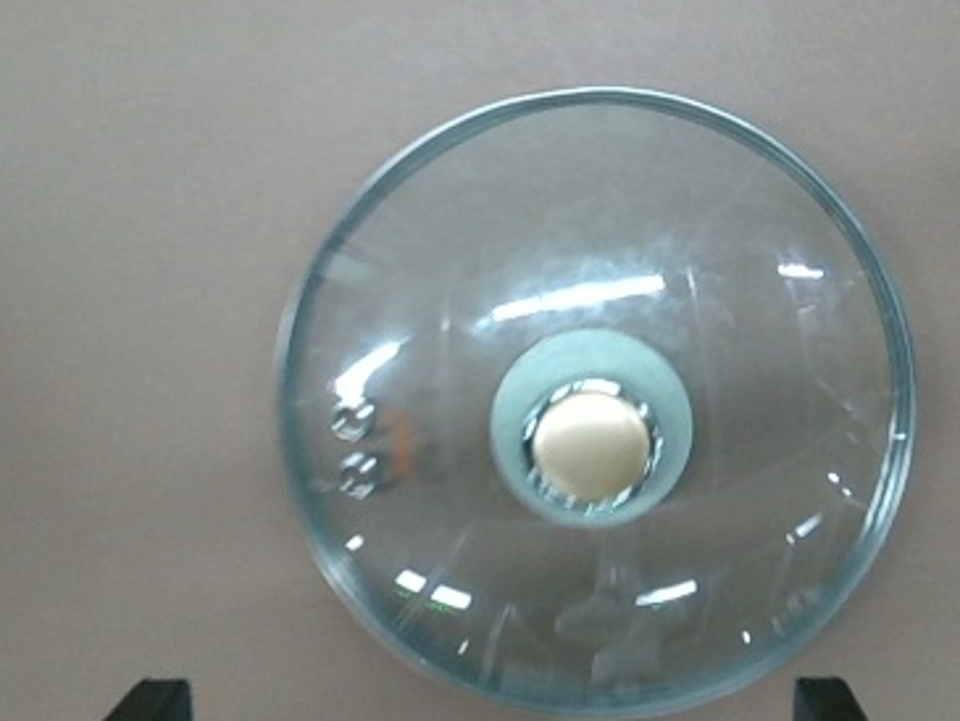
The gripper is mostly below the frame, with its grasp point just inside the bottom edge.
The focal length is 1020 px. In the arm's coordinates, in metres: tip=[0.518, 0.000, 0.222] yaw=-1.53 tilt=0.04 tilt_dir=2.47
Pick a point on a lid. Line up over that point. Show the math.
Lid: at (595, 396)
Spot straight below the gripper: (547, 427)
Error right in the picture ≈ 0.017 m
Error up in the picture ≈ 0.010 m
Picture right, in the arm's axes = (cos(yaw), sin(yaw)) = (cos(-1.53), sin(-1.53)) = (0.041, -0.999)
Picture up, in the arm's axes = (-sin(yaw), cos(yaw)) = (0.999, 0.041)
Move = error right * picture right + error up * picture up = 0.017 * (0.041, -0.999) + 0.010 * (0.999, 0.041) = (0.011, -0.017) m
New position = tip + move = (0.518, 0.000) + (0.011, -0.017) = (0.529, -0.017) m
Length of the move = sqrt(0.011^2 + (-0.017)^2) = 0.02025 m
Lined up to begin with (within 0.02 m)? 0.02025 >= 0.02, so no
